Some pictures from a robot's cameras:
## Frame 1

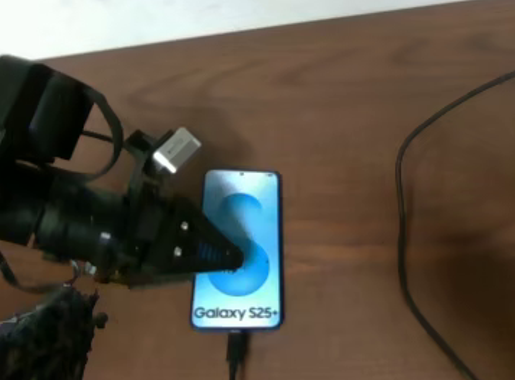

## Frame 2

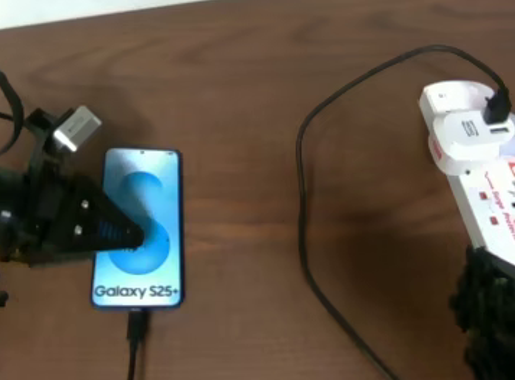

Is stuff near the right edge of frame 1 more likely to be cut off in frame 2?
no

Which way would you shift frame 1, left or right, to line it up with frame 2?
left

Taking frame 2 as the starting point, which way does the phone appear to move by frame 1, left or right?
right

